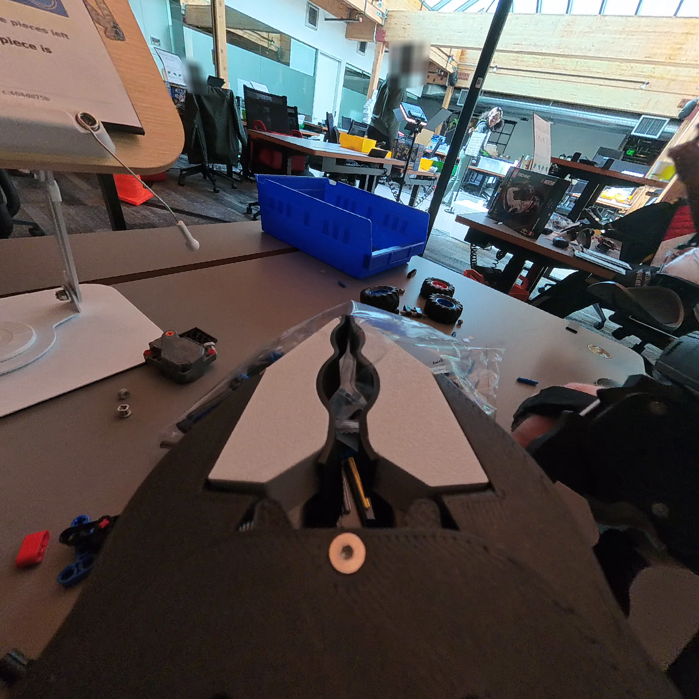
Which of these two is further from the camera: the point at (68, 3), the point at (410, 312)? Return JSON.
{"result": "point at (410, 312)"}
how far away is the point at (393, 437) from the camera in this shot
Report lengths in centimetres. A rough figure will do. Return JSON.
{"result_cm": 7}
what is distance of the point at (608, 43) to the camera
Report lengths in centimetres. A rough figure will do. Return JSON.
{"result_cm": 483}
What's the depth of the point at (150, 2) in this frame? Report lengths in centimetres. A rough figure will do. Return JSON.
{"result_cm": 493}
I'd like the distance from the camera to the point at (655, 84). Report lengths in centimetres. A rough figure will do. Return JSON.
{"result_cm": 489}
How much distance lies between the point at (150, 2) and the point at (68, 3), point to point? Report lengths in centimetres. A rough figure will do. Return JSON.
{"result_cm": 799}
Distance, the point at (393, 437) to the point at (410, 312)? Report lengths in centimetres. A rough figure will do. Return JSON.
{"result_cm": 38}
